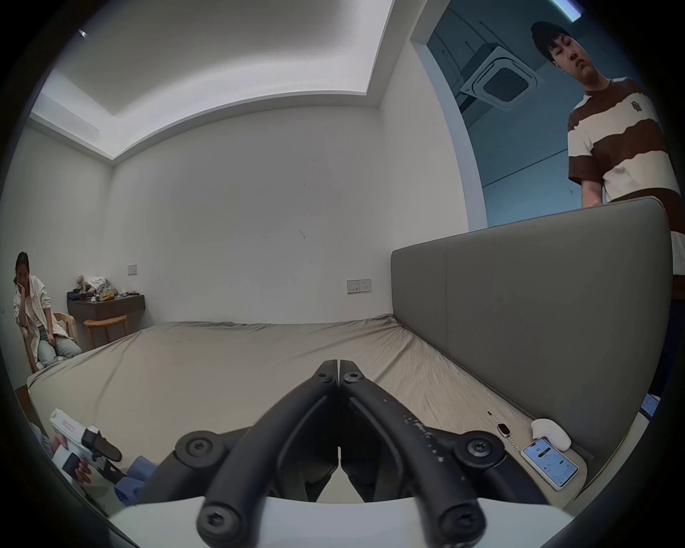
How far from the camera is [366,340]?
1057 mm

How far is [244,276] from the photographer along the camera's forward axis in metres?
1.398

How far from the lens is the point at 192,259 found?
53.05 inches

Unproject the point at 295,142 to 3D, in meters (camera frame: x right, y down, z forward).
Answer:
(-0.382, -1.076, 1.400)

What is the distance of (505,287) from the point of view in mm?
433

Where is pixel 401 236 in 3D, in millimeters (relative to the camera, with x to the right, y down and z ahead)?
(407, -263, 1345)

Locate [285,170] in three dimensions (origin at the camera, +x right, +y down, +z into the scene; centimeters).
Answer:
(-44.7, -80.9, 140.2)

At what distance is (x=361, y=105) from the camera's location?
1.422m

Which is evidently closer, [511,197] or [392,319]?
[392,319]

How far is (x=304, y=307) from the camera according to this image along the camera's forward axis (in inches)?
57.07

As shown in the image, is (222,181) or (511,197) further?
(511,197)

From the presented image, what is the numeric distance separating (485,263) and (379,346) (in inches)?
25.27

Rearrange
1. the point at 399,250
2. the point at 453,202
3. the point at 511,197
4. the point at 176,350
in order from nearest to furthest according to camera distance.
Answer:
the point at 453,202, the point at 176,350, the point at 399,250, the point at 511,197

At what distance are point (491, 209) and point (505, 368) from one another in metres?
6.184

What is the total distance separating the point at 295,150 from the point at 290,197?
0.423 meters

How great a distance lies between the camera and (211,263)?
1.367m

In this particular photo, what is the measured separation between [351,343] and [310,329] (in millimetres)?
386

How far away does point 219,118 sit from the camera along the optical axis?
1292 mm

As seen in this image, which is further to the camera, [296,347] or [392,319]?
[392,319]

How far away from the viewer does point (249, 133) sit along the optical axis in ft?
4.446

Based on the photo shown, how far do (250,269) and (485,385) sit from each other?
1.515 metres

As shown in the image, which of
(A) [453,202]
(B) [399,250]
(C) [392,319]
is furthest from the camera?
(C) [392,319]

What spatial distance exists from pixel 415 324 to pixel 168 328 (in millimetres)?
1785
